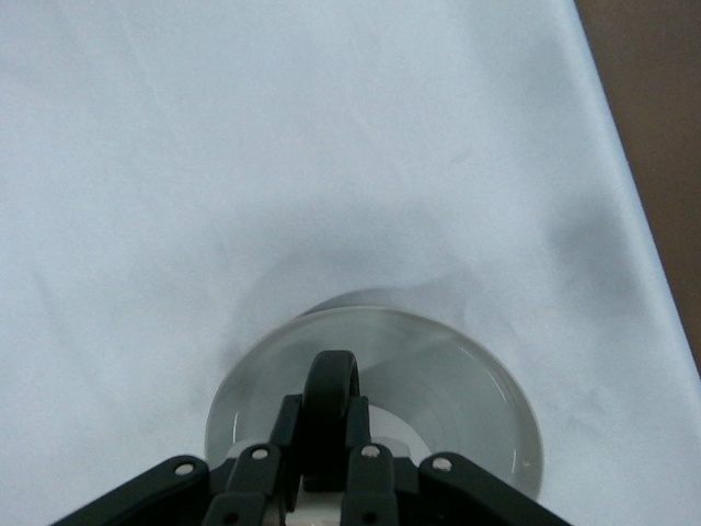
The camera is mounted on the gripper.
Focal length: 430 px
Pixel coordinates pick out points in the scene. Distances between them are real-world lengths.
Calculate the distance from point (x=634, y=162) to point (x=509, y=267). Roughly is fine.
Roughly 7 centimetres
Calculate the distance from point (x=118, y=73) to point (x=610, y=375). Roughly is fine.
Roughly 29 centimetres
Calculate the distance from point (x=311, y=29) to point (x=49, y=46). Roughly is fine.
Roughly 13 centimetres
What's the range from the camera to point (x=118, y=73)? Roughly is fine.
Roughly 21 centimetres
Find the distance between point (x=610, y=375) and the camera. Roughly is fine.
Roughly 22 centimetres
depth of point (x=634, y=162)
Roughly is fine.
Roughly 20 centimetres
